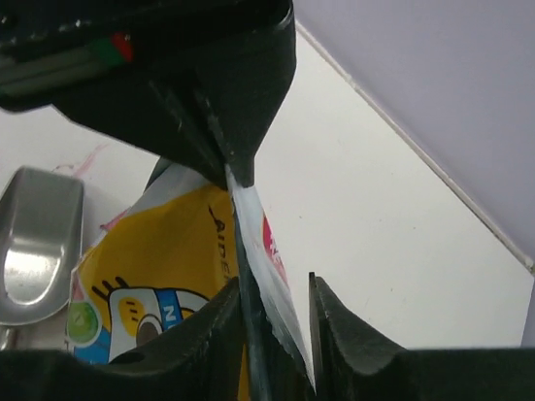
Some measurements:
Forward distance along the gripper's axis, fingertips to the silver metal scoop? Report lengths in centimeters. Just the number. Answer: 14.1
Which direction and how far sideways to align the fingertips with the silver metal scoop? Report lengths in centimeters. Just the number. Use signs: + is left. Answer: +23.3
